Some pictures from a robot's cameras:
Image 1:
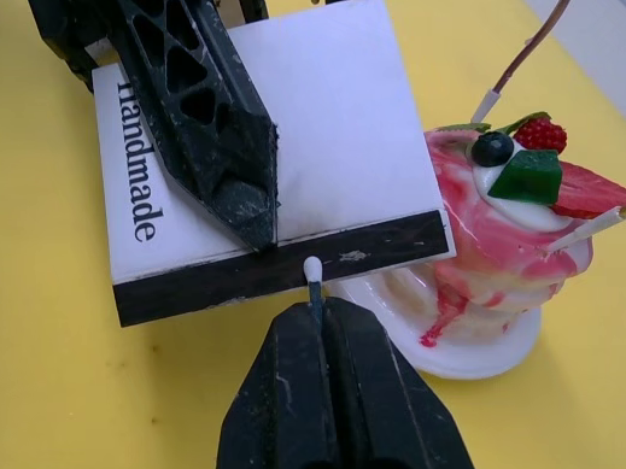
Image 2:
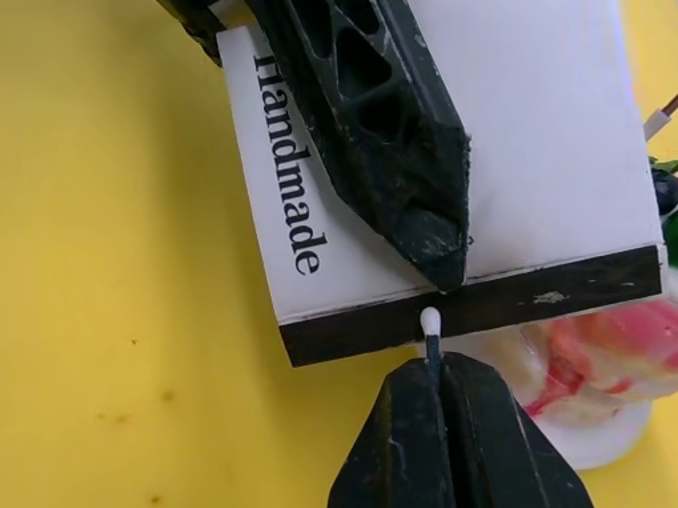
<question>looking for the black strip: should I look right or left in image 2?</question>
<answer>right</answer>
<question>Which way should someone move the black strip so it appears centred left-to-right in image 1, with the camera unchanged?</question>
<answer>right</answer>
